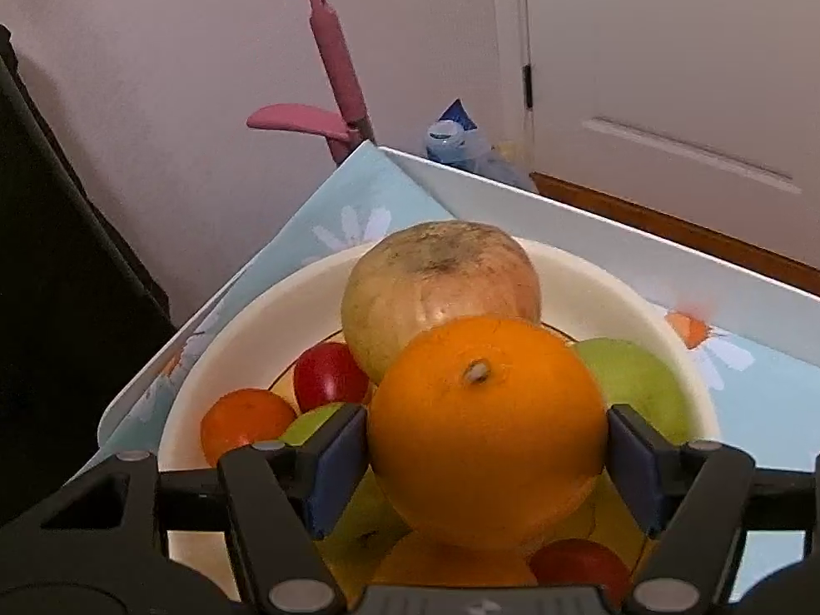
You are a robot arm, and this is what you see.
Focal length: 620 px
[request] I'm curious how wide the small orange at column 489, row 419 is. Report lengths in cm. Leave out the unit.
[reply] 5.0
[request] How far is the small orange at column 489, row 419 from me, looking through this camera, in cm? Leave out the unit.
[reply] 11.7
